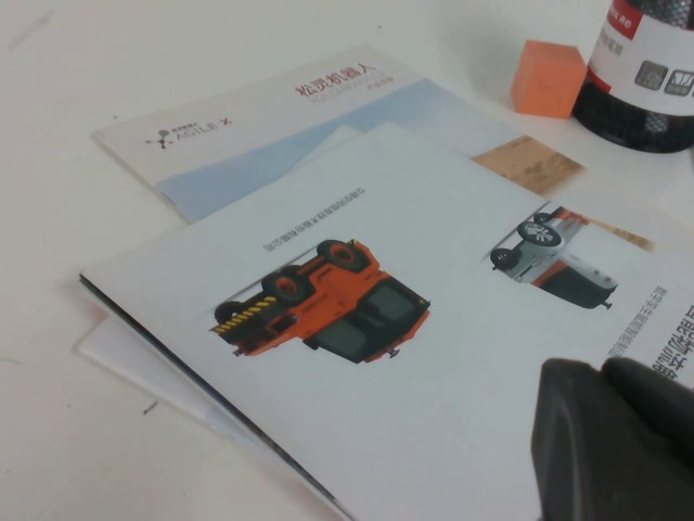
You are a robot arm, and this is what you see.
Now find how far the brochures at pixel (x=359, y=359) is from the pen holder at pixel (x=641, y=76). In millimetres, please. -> 257 mm
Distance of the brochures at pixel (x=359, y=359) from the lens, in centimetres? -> 27.3 cm from the camera.
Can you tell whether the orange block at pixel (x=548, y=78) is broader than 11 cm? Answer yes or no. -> no
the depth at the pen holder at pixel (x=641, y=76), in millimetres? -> I'd say 394 mm.
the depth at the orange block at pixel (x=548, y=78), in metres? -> I'd say 0.428 m.
